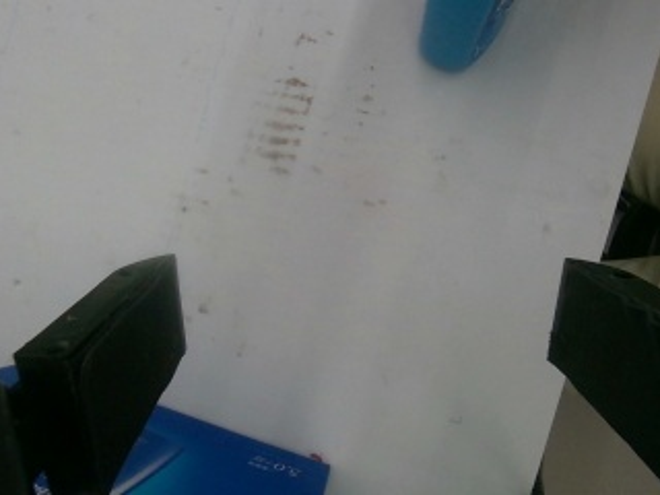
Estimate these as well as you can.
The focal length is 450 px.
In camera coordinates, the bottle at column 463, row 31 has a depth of 26.9 cm.
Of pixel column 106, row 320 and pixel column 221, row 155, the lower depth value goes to pixel column 106, row 320.
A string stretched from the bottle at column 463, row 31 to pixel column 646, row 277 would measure 32.1 cm.
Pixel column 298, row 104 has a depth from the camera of 33.0 cm.
